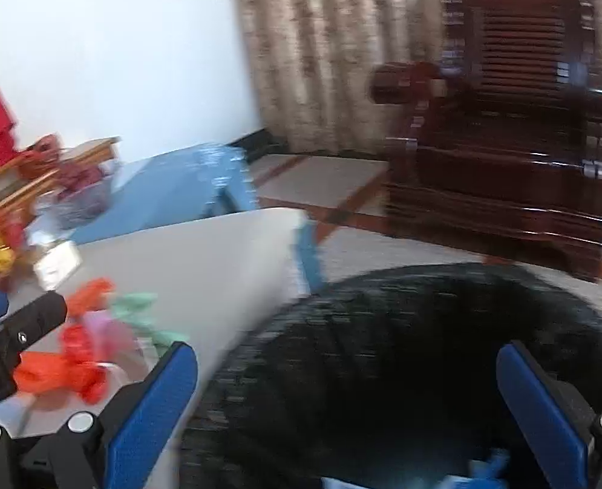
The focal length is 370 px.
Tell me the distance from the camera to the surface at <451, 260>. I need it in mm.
1155 mm from the camera.
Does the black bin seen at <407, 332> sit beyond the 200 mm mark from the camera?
Yep.
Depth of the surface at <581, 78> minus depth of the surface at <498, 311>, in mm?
Looks like 748 mm.
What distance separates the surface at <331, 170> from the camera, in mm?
About 2098 mm.
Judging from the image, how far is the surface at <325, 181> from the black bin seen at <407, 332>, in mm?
Estimated: 1696 mm.
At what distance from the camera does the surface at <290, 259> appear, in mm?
Maybe 552 mm.
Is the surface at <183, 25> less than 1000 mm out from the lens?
Nope.
